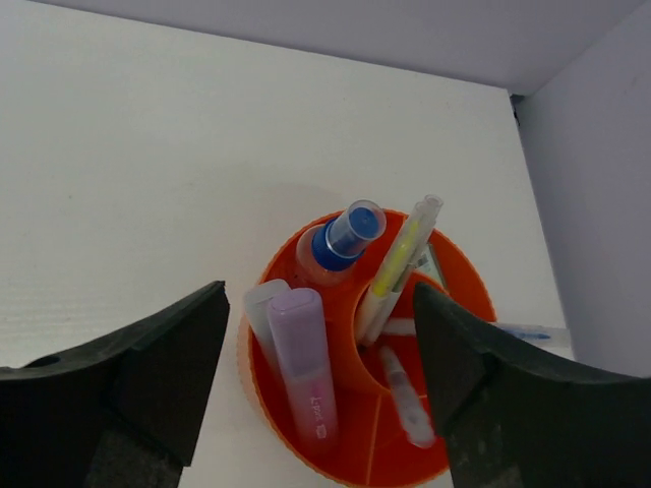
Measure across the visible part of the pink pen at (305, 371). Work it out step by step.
Actual size ~ 2.3 cm
Endpoints: (282, 374), (330, 368)
Apparent size = sqrt((330 - 282)**2 + (374 - 368)**2) = 48 px
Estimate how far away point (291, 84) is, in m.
0.36
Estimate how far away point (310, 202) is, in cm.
33.0
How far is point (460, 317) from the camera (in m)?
0.10
